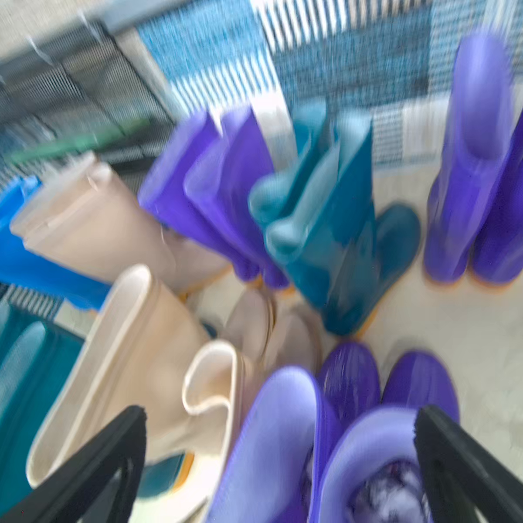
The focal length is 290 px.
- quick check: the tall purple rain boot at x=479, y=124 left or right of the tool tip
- Should be right.
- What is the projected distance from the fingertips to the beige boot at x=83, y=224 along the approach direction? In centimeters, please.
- Around 33.0 centimeters to go.
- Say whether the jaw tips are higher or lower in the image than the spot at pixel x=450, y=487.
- The jaw tips are higher in the image.
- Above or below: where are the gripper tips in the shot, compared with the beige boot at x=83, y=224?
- In the shot, the gripper tips are below the beige boot at x=83, y=224.
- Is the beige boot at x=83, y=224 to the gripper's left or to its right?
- Easy: left.
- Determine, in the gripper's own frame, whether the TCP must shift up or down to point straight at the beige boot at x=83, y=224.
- Shift down.
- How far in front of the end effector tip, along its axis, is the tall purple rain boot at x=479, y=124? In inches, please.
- Around 8.3 inches to go.
